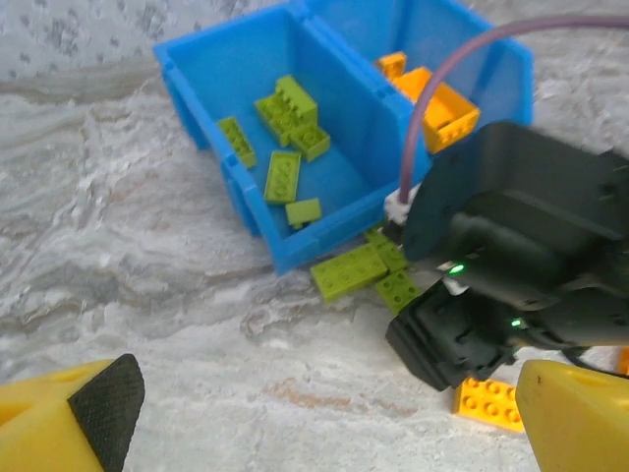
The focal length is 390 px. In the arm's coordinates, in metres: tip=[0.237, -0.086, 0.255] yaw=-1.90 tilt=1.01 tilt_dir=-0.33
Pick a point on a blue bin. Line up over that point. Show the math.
Blue bin: pixel (300, 246)
Going straight down, the gripper lands at: (325, 449)
Error right in the picture ≈ -0.020 m
Error up in the picture ≈ 0.146 m
Picture right, in the arm's axes = (cos(yaw), sin(yaw)) = (cos(-1.90), sin(-1.90)) = (-0.323, -0.946)
Picture up, in the arm's axes = (-sin(yaw), cos(yaw)) = (0.946, -0.323)
Move = error right * picture right + error up * picture up = -0.020 * (-0.323, -0.946) + 0.146 * (0.946, -0.323) = (0.145, -0.028) m
Goal = tip + move = (0.237, -0.086) + (0.145, -0.028) = (0.382, -0.114) m
Distance to move = sqrt(0.145^2 + (-0.028)^2) = 0.148 m
Lined up to begin with (within 0.02 m)? 0.148 >= 0.02, so no
